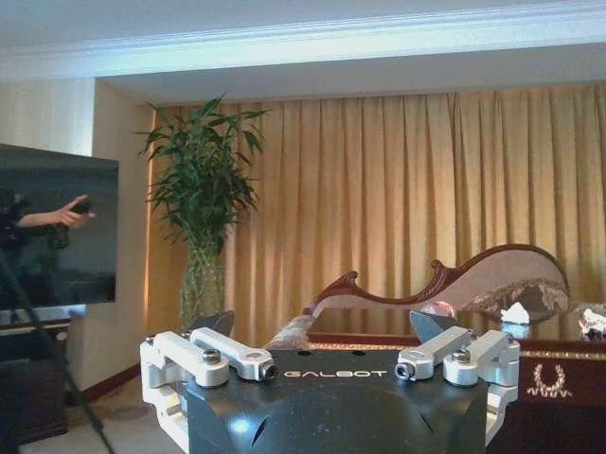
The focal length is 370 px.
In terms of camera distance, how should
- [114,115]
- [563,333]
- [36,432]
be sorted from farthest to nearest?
[114,115] > [36,432] > [563,333]

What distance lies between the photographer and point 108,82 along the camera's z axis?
8.995ft

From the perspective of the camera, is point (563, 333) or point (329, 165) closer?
point (563, 333)

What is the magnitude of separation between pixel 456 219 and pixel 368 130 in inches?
40.92

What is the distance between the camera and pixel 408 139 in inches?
123.03

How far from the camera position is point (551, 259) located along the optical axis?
2.40 meters

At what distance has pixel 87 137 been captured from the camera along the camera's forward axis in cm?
262.5

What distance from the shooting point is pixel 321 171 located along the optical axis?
10.529 feet

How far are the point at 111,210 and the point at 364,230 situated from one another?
75.08 inches

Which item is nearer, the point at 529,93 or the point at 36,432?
the point at 36,432

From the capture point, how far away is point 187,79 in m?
2.70

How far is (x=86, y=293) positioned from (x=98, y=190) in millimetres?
670

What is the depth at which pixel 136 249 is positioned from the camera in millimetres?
3154

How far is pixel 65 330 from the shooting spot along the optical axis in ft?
6.97

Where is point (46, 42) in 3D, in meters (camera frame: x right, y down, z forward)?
(-1.818, -1.340, 2.617)

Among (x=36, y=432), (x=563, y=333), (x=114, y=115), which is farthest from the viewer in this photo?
(x=114, y=115)

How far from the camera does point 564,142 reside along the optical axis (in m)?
2.98

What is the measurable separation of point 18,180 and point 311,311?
76.41 inches

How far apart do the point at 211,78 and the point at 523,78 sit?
229.2 cm

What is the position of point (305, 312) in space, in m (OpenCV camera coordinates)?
(0.008, 0.560, 2.567)

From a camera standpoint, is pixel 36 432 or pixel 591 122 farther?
pixel 591 122

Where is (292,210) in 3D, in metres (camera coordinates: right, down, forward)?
(-0.104, -0.181, 3.221)

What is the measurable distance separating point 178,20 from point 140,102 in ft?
3.24
